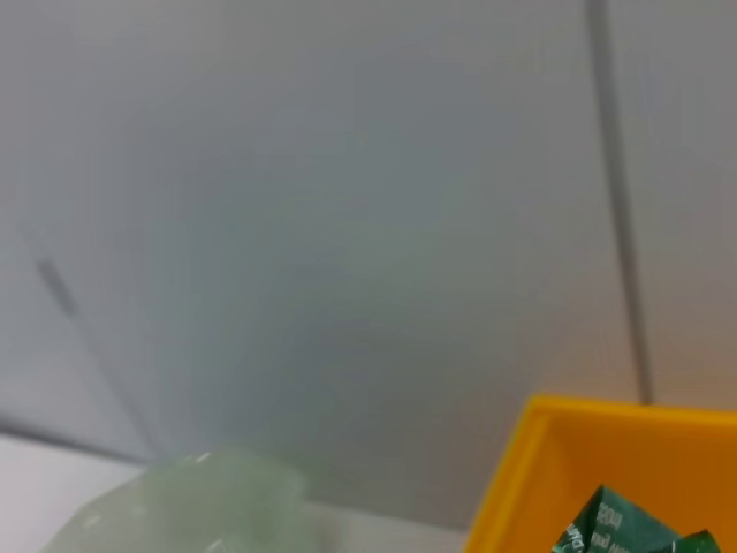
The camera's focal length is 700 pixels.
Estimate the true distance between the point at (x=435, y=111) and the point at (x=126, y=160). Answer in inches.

It comes to 7.4 inches.

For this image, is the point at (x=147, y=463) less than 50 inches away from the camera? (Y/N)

Y

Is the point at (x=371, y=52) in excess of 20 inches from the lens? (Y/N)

N

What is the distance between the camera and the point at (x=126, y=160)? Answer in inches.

Its depth is about 14.9 inches.

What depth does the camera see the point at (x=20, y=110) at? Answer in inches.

Roughly 15.8 inches from the viewpoint.

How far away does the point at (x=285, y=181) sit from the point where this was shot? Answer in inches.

13.2 inches from the camera.

